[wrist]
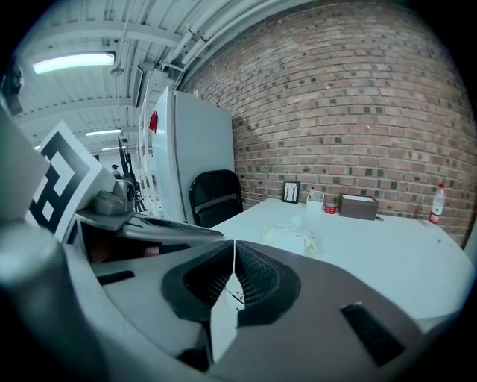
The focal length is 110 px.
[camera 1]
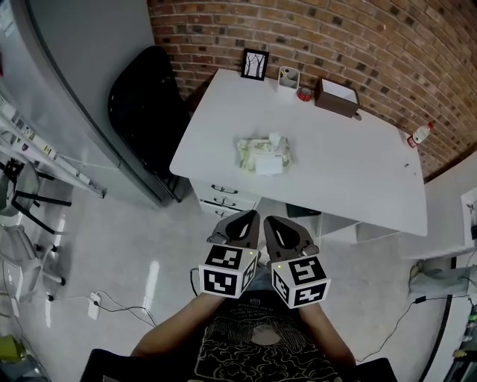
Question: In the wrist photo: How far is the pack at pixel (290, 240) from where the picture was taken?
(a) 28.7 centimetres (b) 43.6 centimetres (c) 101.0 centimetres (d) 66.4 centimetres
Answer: a

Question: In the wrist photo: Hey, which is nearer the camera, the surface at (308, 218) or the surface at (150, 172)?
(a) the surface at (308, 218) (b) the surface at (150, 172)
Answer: a

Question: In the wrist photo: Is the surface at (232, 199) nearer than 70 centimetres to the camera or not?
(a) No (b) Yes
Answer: a

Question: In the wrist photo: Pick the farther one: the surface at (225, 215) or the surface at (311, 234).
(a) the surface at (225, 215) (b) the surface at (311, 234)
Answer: a

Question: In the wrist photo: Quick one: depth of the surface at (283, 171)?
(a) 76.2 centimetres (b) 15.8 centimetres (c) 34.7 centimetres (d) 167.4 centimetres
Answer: a

